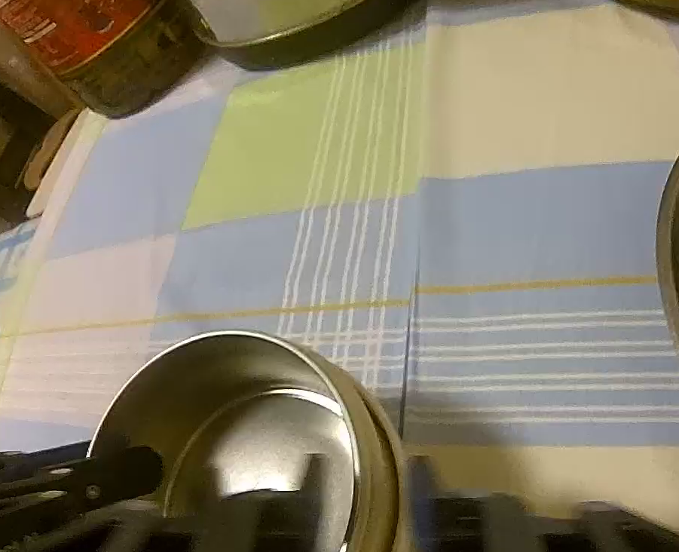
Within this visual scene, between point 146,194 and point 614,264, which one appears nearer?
point 614,264

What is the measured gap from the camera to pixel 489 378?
24.2 cm

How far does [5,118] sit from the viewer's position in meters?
1.973

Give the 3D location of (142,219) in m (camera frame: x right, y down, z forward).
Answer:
(-0.156, -0.047, 0.428)

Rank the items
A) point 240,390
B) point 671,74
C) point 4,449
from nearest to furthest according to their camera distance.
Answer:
point 240,390 < point 671,74 < point 4,449

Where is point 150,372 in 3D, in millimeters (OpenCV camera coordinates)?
(-66, 32, 187)

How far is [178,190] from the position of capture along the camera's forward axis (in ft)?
1.394

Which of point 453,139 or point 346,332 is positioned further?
point 453,139

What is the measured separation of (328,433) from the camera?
18.5cm

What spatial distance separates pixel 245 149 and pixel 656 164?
0.927 feet

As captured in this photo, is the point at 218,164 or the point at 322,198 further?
the point at 218,164

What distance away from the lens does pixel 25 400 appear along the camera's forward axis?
0.389m

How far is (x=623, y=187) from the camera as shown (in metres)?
0.258

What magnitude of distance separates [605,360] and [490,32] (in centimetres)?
25.0

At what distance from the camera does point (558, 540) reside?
0.079m

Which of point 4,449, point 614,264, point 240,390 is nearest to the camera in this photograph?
point 240,390

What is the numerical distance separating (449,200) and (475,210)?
0.69 inches

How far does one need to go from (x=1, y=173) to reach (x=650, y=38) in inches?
88.43

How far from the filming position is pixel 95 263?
1.408ft

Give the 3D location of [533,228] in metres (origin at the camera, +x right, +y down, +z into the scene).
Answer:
(0.096, -0.025, 0.270)

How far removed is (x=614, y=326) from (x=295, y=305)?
0.562 feet

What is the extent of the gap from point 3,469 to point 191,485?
0.247 feet

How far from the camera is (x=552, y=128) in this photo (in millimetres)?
295
